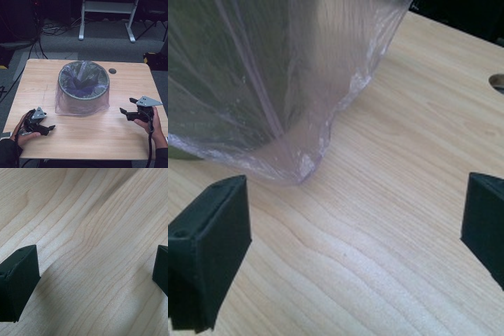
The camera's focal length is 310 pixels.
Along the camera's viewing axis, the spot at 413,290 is 17.0cm out.
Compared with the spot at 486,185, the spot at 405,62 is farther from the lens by 25.5cm.
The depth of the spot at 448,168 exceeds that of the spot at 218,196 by 15.6cm.
